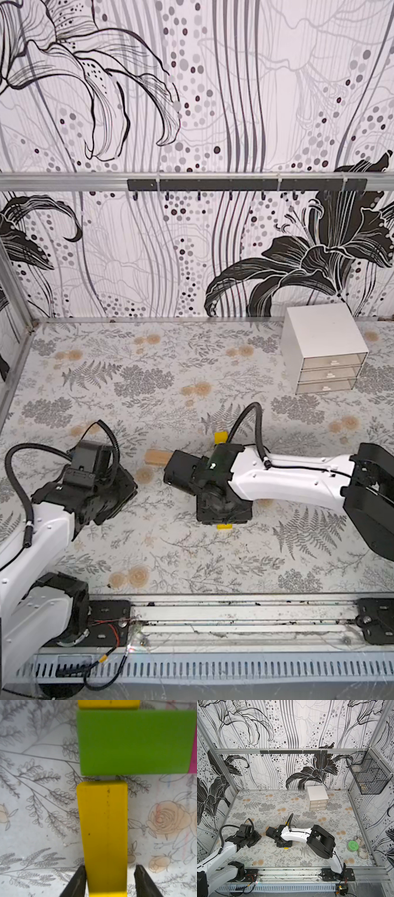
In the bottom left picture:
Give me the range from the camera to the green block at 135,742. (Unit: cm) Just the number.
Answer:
6
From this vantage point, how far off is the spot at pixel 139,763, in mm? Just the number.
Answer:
67
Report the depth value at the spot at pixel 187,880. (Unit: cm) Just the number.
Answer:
10
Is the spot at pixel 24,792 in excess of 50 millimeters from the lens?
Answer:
yes
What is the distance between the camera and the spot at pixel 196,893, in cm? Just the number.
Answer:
11
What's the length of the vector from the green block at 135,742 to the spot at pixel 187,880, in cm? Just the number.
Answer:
12
